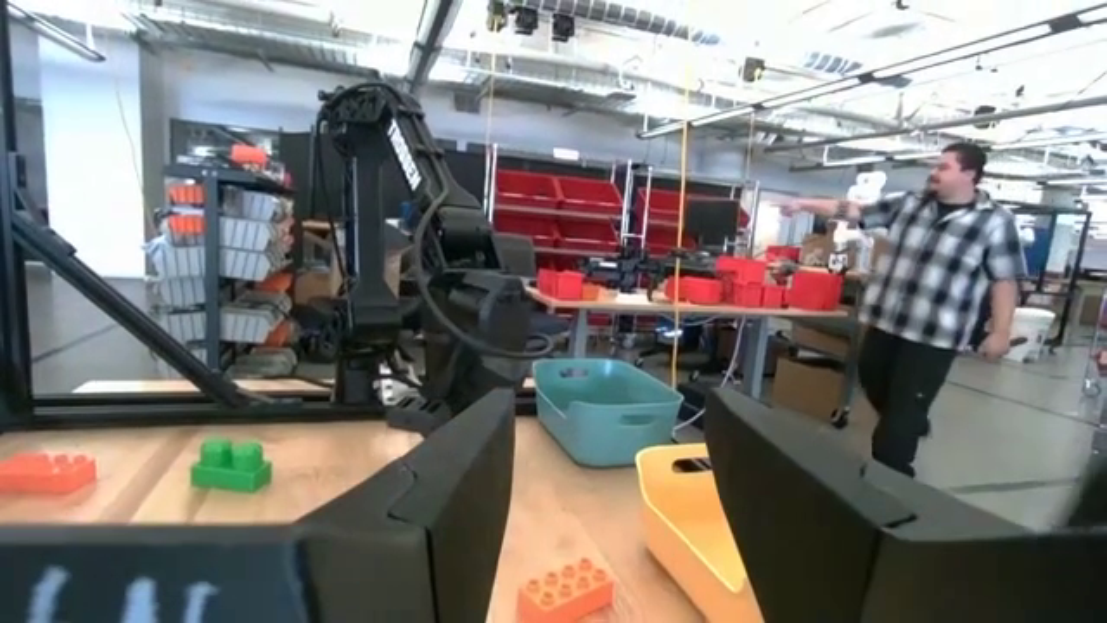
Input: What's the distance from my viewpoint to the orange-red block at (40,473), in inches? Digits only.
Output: 18.7
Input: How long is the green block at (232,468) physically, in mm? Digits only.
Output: 66
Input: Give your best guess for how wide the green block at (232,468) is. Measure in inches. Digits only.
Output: 1.7
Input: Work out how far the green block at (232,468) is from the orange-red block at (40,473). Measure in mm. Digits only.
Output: 148
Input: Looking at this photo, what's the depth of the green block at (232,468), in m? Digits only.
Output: 0.514
